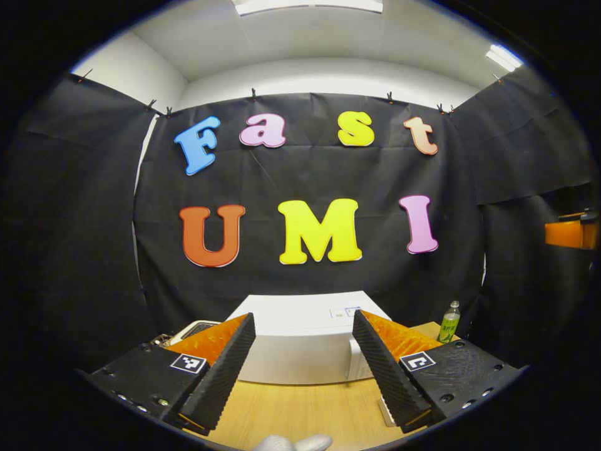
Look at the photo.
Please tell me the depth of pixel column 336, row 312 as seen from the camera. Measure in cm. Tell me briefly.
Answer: The camera sees pixel column 336, row 312 at a depth of 45.5 centimetres.
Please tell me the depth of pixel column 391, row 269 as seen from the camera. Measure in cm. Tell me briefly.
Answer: The camera sees pixel column 391, row 269 at a depth of 77.4 centimetres.
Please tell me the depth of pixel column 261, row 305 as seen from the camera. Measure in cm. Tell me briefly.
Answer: The camera sees pixel column 261, row 305 at a depth of 51.7 centimetres.
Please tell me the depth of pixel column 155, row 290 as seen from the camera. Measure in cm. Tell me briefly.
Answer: The camera sees pixel column 155, row 290 at a depth of 70.5 centimetres.
